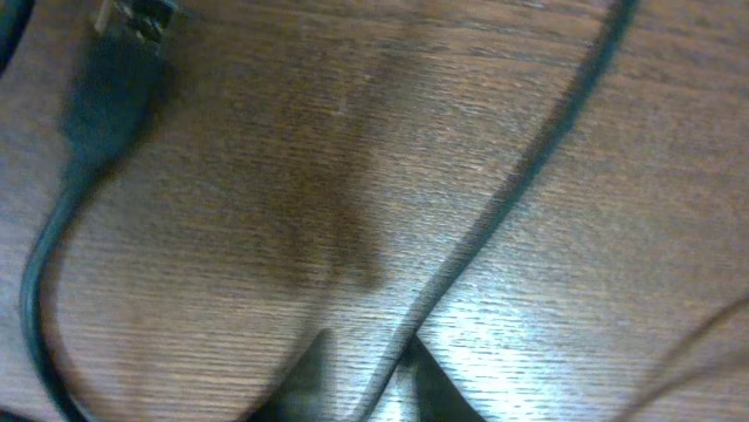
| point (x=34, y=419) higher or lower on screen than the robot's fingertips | lower |
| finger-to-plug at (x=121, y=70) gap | 0.09 metres |
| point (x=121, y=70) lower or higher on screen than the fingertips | higher |
